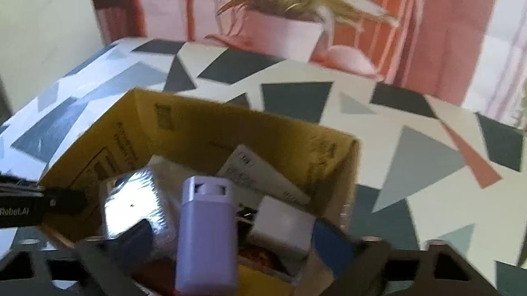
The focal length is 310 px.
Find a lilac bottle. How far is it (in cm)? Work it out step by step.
Position in the image: (207, 233)
Edges: (178, 236), (238, 238)
Size in the image = sqrt((238 - 178)**2 + (238 - 236)**2) = 60 px
Real size ~ 4.2 cm
Distance = focal length * real size / size in the image = 310 * 4.2 / 60 = 21.7 cm
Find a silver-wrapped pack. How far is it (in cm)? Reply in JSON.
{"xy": [138, 204], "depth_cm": 23.1}
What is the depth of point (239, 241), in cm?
23.9
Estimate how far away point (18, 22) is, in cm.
103.0
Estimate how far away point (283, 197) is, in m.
0.267
